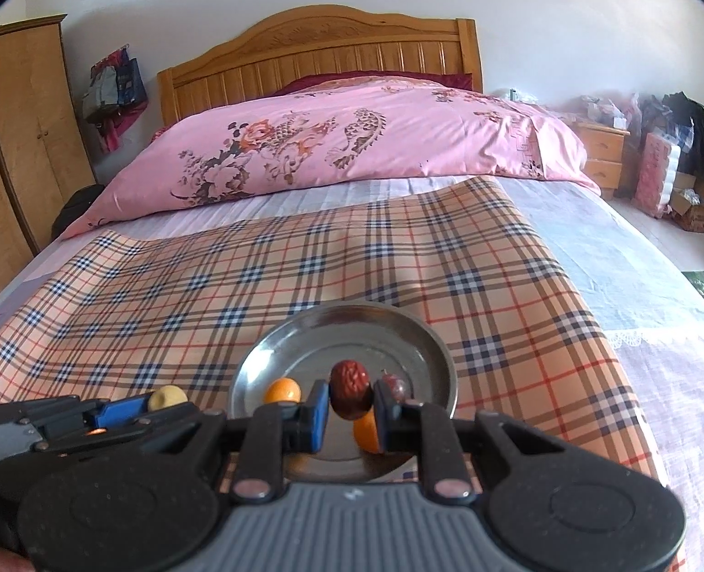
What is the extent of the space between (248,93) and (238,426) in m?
2.139

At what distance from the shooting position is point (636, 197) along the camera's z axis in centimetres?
160.9

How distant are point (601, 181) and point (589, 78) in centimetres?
74.0

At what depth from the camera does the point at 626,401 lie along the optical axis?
0.665 ft

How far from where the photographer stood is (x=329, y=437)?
279 millimetres

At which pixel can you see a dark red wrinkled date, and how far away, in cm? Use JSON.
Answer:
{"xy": [351, 388], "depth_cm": 13.2}

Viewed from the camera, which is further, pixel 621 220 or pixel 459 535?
pixel 621 220

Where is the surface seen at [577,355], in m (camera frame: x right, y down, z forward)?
(0.206, 0.060, 0.258)

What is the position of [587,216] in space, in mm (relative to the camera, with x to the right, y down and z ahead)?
(513, -162, 610)

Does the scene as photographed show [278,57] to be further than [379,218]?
Yes

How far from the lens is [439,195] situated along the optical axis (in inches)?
25.22

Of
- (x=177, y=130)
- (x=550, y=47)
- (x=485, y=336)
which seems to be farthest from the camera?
(x=550, y=47)

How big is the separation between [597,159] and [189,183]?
2038 millimetres

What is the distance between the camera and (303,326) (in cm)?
37.1

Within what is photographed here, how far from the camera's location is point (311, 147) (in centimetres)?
81.8

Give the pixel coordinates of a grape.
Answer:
[394,385]

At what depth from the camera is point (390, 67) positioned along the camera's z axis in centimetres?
164.1

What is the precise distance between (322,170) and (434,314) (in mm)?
585

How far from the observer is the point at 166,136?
2.827ft
